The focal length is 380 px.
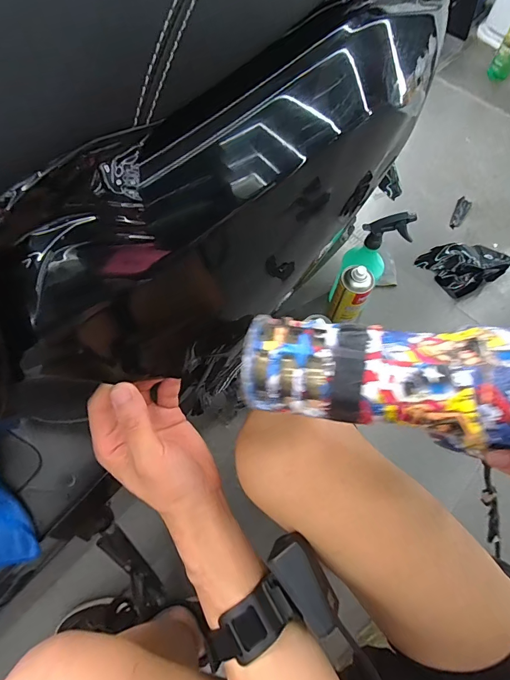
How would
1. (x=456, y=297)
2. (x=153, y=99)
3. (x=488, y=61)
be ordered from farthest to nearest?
(x=488, y=61) > (x=456, y=297) > (x=153, y=99)

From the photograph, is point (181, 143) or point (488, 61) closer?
point (181, 143)

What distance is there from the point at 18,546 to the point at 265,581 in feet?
0.956

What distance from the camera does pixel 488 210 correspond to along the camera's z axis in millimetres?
1105

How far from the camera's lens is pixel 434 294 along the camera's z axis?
999 millimetres

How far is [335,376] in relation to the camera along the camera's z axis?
0.674 ft

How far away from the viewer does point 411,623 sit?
0.345 meters

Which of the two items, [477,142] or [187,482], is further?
[477,142]

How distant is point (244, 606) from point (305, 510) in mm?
83

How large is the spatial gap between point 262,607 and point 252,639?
20 millimetres

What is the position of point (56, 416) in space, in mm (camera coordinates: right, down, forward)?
(-219, 84, 438)

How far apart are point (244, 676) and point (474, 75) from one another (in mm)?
1885

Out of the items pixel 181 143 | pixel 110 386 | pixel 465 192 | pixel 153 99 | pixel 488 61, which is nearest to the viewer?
pixel 153 99

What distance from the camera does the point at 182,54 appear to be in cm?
20.5

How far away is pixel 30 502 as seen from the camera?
17.41 inches

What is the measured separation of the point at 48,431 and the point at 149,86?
0.386 metres

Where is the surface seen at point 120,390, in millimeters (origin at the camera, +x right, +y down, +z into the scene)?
(-98, 37, 288)

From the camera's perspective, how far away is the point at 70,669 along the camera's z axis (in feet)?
0.812

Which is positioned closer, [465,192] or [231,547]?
[231,547]

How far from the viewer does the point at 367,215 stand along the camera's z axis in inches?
44.79

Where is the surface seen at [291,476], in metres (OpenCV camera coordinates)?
(0.030, 0.107, 0.303)

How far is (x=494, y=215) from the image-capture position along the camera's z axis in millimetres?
1097

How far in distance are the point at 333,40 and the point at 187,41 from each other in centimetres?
10.8
